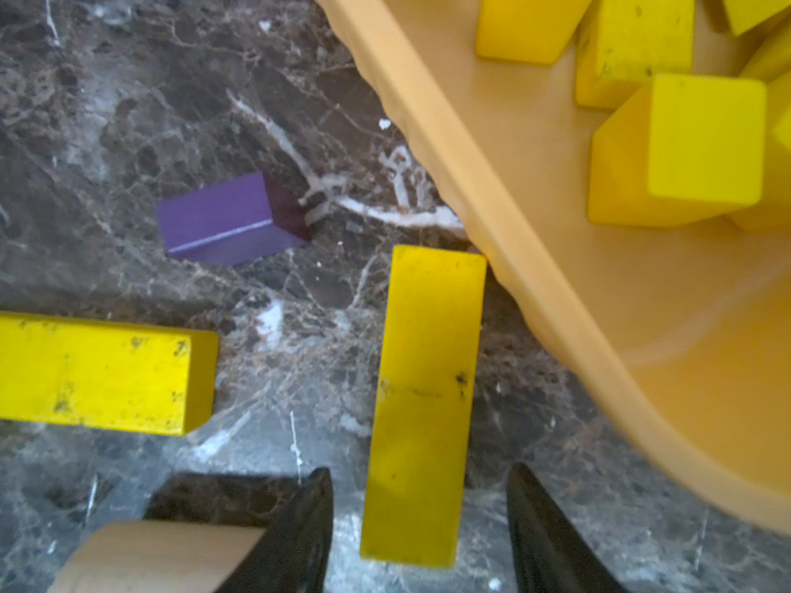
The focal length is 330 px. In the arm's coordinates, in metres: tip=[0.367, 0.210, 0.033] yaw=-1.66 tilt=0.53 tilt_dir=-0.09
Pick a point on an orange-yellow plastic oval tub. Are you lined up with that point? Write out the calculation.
Orange-yellow plastic oval tub: at (725, 337)
Spot straight below the gripper: (420, 453)
Offset right in the image ~ 0.099 m
Offset up in the image ~ 0.038 m
Image right, in the arm's axes = (cos(yaw), sin(yaw)) = (cos(-1.66), sin(-1.66)) = (-0.089, -0.996)
Image up, in the arm's axes = (-sin(yaw), cos(yaw)) = (0.996, -0.089)
Move = offset right * image right + offset up * image up = 0.099 * (-0.089, -0.996) + 0.038 * (0.996, -0.089) = (0.029, -0.102) m
New position = tip + move = (0.367, 0.210) + (0.029, -0.102) = (0.396, 0.108) m
Distance to move = sqrt(0.029**2 + (-0.102)**2) = 0.106 m
Lined up (within 0.02 m)? 0.106 >= 0.02, so no
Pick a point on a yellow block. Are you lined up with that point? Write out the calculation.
Yellow block: at (29, 367)
Spot straight below the gripper: (420, 453)
Offset right in the image ~ -0.121 m
Offset up in the image ~ 0.029 m
Image right, in the arm's axes = (cos(yaw), sin(yaw)) = (cos(-1.66), sin(-1.66)) = (-0.089, -0.996)
Image up, in the arm's axes = (-sin(yaw), cos(yaw)) = (0.996, -0.089)
Move = offset right * image right + offset up * image up = -0.121 * (-0.089, -0.996) + 0.029 * (0.996, -0.089) = (0.040, 0.118) m
New position = tip + move = (0.367, 0.210) + (0.040, 0.118) = (0.407, 0.328) m
Distance to move = sqrt(0.040**2 + 0.118**2) = 0.125 m
Lined up (within 0.02 m)? 0.125 >= 0.02, so no
